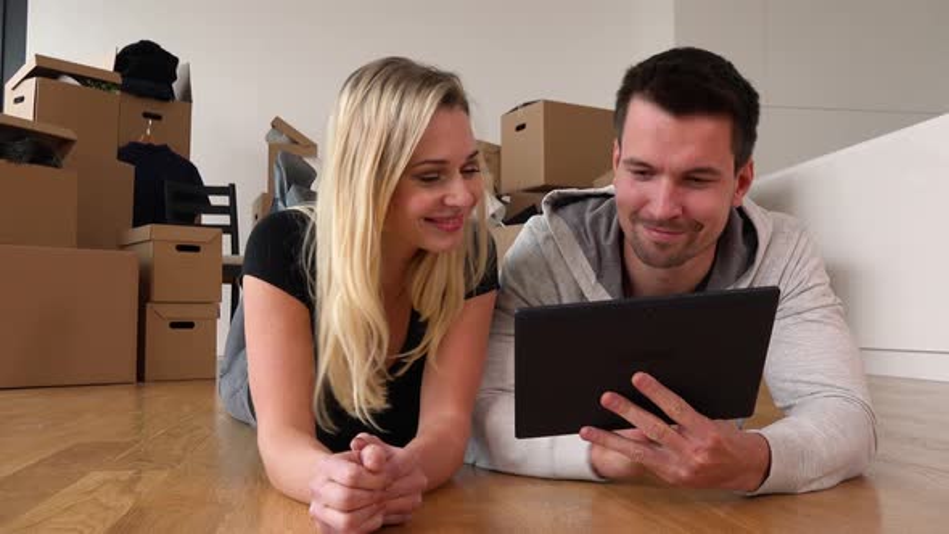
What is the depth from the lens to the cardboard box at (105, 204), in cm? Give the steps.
Opposite edges: (105, 160), (105, 249)
True span parallel to the image plane ≈ 33.1 cm
Span in pixels = 249 - 160 = 89 px
Focal length ≈ 810 px
Depth = focal length · true span / span in pixels = 810 · 33.1 / 89 = 301.2 cm
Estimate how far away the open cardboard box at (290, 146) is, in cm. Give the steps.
Opposite edges: (272, 118), (272, 198)
True span parallel to the image plane ≈ 38.9 cm
Span in pixels = 198 - 118 = 80 px
Depth = focal length · true span / span in pixels = 810 · 38.9 / 80 = 393.9 cm
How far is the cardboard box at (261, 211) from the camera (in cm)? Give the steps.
Opposite edges: (251, 218), (273, 197)
True span parallel to the image plane ≈ 14.1 cm
Span in pixels = √((273 - 251)² + (218 - 197)²) = 30 px
Depth = focal length · true span / span in pixels = 810 · 14.1 / 30 = 380.7 cm
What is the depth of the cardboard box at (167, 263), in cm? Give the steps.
Opposite edges: (123, 248), (222, 248)
True span parallel to the image plane ≈ 35.3 cm
Span in pixels = 222 - 123 = 99 px
Depth = focal length · true span / span in pixels = 810 · 35.3 / 99 = 288.8 cm
